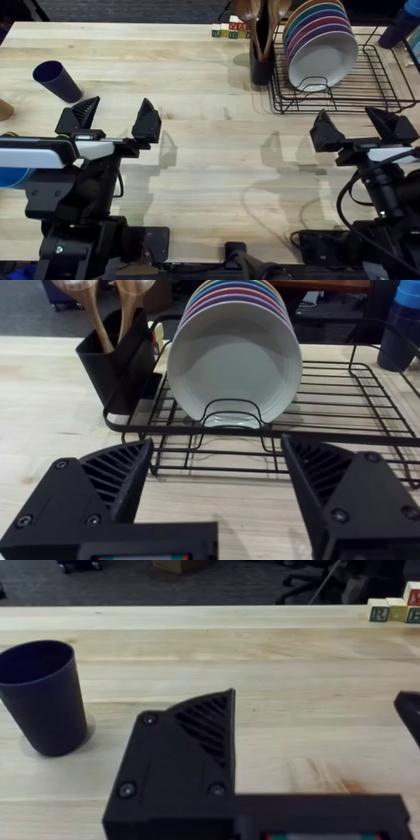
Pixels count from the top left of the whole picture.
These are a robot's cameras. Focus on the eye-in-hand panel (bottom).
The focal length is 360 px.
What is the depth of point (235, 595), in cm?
223.8
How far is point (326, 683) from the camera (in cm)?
43.5
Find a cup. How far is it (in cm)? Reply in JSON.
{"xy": [37, 698], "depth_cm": 31.6}
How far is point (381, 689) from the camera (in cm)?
42.7
